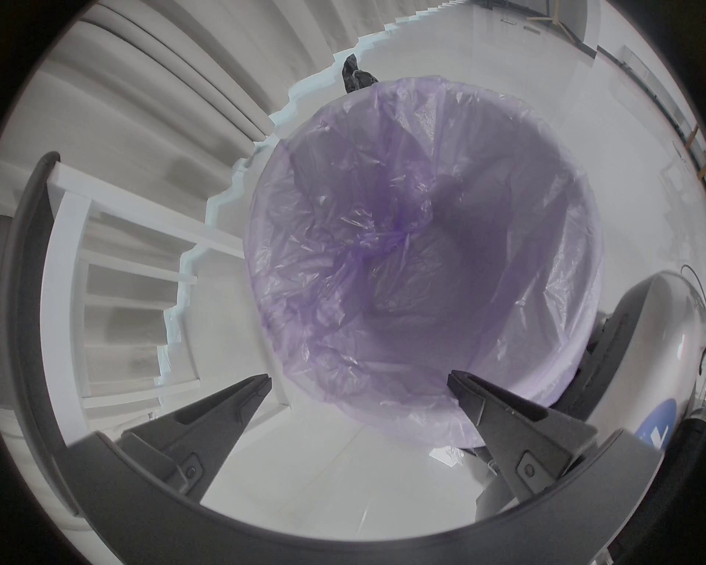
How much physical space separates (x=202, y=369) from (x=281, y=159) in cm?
65.3

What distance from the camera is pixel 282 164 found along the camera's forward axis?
12.3 cm

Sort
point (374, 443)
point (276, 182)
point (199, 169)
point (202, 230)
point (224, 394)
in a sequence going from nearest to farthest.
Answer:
point (224, 394)
point (276, 182)
point (202, 230)
point (374, 443)
point (199, 169)

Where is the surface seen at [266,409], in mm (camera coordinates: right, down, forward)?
(-204, 300, 374)

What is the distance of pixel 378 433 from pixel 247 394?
13.05 inches

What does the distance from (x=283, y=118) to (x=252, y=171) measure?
0.795 feet

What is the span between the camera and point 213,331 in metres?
0.462

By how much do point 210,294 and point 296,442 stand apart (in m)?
0.464

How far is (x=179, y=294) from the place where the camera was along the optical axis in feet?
1.738

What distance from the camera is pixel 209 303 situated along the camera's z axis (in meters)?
0.485

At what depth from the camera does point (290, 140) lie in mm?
119

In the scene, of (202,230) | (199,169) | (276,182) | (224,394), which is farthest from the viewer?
(199,169)

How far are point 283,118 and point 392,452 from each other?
0.986m

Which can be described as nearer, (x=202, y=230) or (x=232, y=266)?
(x=202, y=230)

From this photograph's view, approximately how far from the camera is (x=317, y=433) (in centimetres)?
32.7

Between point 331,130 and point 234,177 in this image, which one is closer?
point 331,130

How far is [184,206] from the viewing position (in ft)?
1.451

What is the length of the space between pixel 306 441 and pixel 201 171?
2.429 ft

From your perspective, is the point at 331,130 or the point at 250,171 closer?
the point at 331,130

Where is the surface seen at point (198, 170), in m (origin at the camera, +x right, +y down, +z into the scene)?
(-0.435, -0.318, 0.392)

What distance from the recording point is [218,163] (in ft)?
1.497

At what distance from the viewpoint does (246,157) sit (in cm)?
48.5

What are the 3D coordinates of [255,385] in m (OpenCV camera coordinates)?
(-0.046, 0.049, 0.078)
